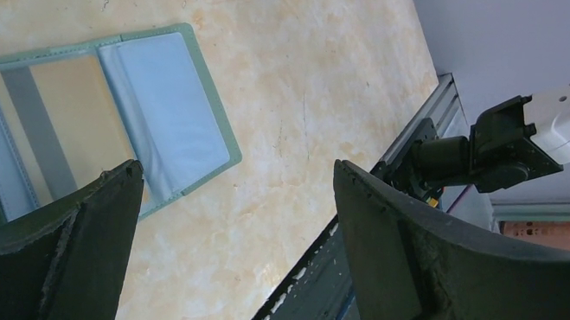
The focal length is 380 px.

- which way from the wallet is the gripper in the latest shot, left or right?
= right
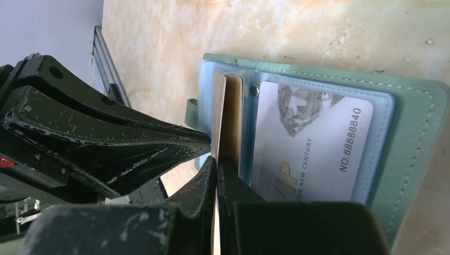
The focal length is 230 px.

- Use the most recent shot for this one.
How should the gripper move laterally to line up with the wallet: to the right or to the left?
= right
